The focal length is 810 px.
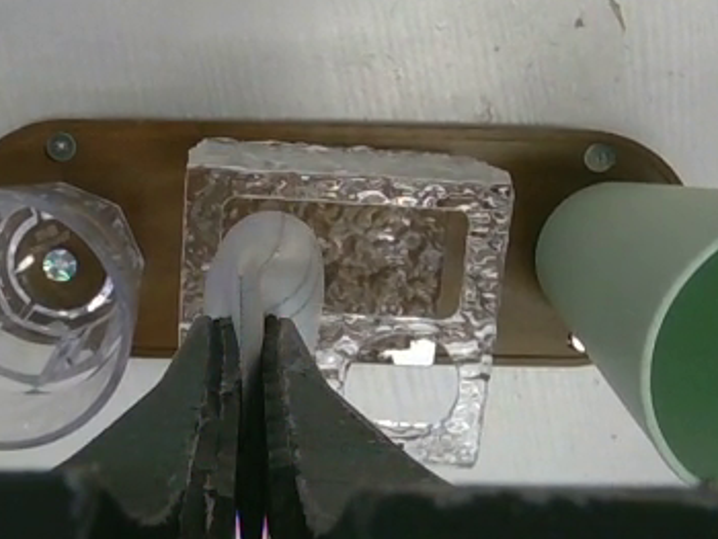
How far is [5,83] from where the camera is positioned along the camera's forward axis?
0.325 meters

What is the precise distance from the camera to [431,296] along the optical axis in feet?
0.846

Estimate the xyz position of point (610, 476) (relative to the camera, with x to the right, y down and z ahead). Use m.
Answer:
(0.117, 0.098, 0.403)

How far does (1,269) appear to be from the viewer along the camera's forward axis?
12.32 inches

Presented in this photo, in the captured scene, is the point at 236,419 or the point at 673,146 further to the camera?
the point at 673,146

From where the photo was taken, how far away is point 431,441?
10.62 inches

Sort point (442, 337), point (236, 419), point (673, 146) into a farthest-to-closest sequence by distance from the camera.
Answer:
point (673, 146), point (442, 337), point (236, 419)

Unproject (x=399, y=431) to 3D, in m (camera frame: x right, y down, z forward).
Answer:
(0.012, 0.053, 0.268)

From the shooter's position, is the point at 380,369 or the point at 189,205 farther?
the point at 380,369

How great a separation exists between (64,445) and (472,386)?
206mm

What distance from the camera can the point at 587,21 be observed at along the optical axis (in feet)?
1.144

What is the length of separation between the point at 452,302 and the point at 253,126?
122 millimetres

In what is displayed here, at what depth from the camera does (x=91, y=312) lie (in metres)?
0.322

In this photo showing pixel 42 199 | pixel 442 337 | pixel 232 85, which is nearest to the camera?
pixel 42 199

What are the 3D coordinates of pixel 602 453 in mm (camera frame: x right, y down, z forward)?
(113, 87, 399)

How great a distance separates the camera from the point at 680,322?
333 millimetres

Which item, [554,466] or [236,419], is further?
[554,466]

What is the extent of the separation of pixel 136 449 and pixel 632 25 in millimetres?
325

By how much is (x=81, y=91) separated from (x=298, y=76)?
9.3 cm

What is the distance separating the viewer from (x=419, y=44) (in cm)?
34.2

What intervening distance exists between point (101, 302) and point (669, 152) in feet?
0.828

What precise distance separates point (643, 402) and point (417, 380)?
0.229 feet

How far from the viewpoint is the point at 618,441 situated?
1.308ft
